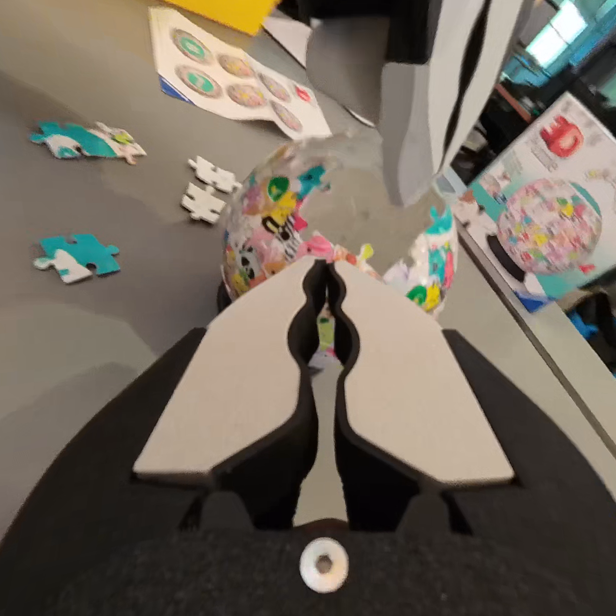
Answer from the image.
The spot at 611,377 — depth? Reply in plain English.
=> Depth: 54.1 cm.
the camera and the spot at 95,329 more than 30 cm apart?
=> No.
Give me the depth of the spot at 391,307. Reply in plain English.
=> 10.1 cm from the camera.
